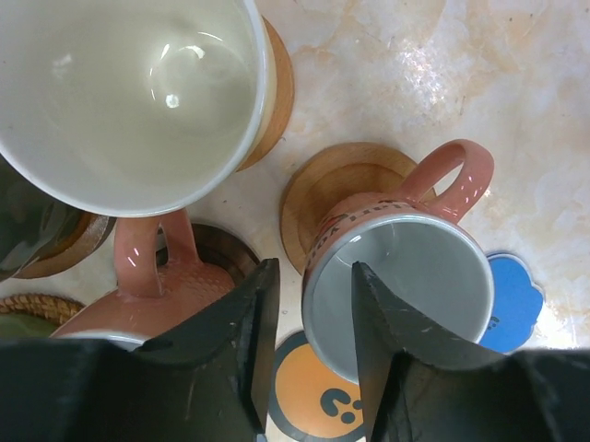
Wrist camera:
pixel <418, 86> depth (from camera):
0.207 m
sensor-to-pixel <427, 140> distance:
0.215 m
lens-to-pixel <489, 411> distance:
0.037 m
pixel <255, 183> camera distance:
0.223 m
